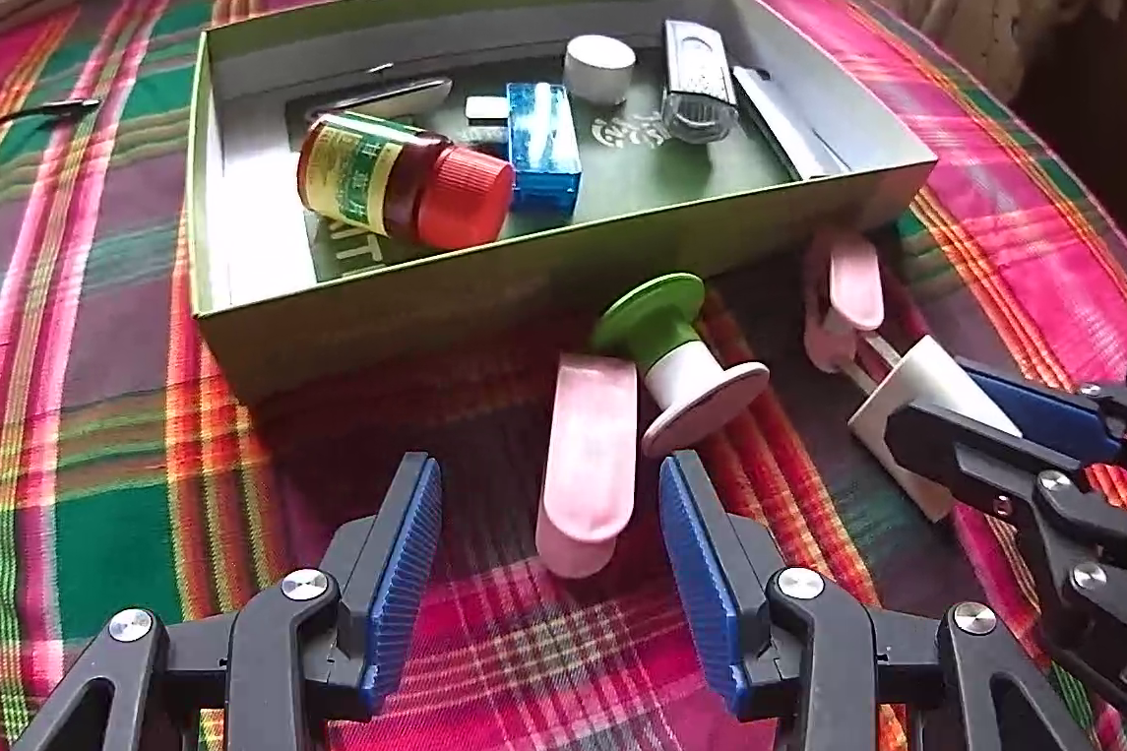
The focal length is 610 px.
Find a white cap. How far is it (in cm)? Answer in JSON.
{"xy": [598, 66], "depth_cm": 21.3}
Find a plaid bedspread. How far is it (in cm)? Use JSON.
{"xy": [544, 736], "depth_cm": 10.1}
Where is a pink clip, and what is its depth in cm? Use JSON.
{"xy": [845, 305], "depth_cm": 15.2}
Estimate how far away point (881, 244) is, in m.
0.203
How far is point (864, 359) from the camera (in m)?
0.153
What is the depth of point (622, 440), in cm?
12.0
